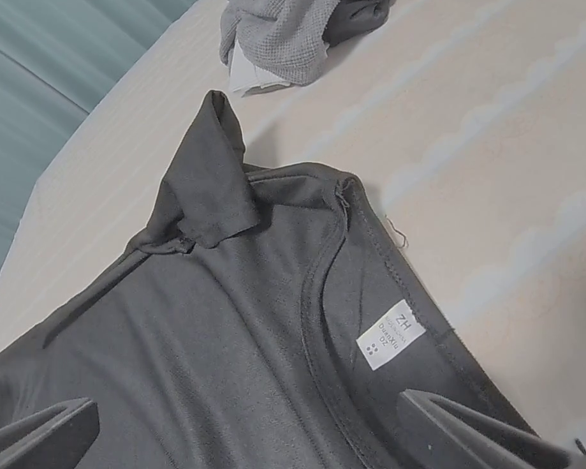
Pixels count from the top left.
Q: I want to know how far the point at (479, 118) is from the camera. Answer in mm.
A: Looking through the camera, the point at (479, 118) is about 180mm away.
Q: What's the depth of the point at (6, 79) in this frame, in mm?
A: Measured from the camera, the point at (6, 79) is 1049mm away.
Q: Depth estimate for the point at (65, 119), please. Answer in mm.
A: In this image, the depth of the point at (65, 119) is roughly 1291mm.
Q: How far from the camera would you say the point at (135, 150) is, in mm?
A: The camera sees the point at (135, 150) at a depth of 486mm.
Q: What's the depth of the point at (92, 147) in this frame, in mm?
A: From the viewpoint of this photo, the point at (92, 147) is 720mm away.
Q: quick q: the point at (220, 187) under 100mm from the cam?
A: No
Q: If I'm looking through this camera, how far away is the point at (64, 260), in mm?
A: Looking through the camera, the point at (64, 260) is about 458mm away.
